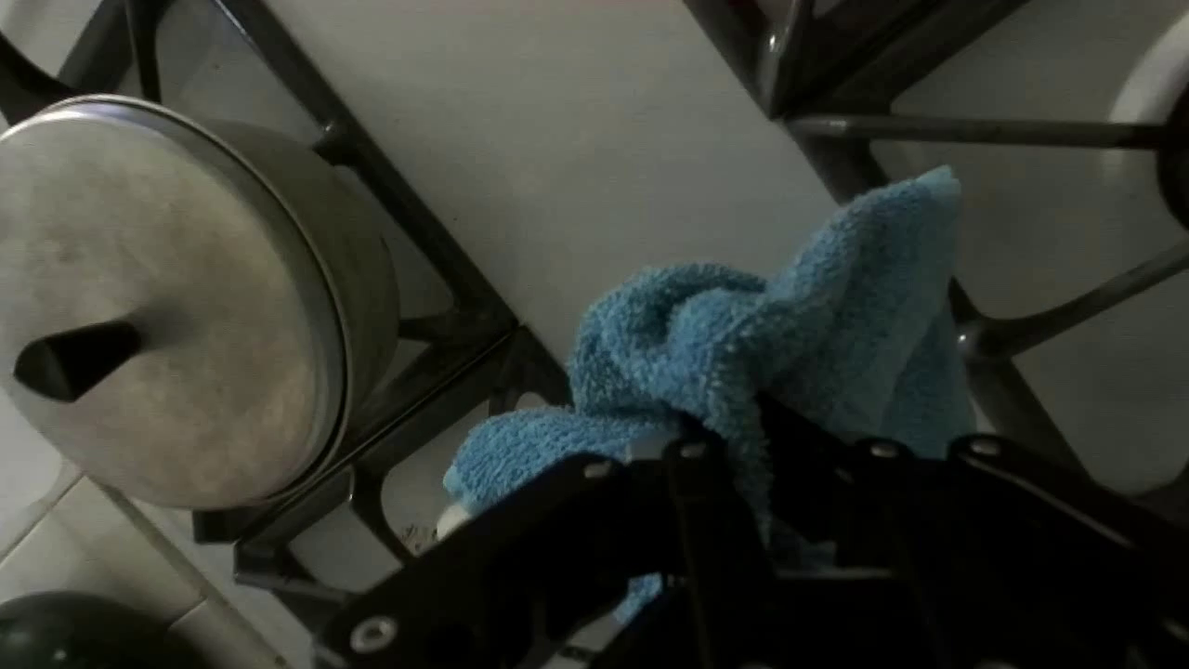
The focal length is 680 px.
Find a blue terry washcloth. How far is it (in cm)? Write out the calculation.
Pixel: (687, 345)
Edges: (678, 266), (772, 528)
Size in pixels = √((772 − 678)² + (528 − 266)²) = 278 px
True size ≈ 5.9 cm
Distance = focal length × true size ÷ size in pixels = 680 × 5.9 ÷ 278 = 14.4 cm
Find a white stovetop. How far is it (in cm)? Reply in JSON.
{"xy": [594, 139], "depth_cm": 28.7}
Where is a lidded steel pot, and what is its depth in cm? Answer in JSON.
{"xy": [177, 280], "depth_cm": 23.8}
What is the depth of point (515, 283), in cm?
32.0
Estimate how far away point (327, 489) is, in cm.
39.8
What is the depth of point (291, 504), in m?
0.42
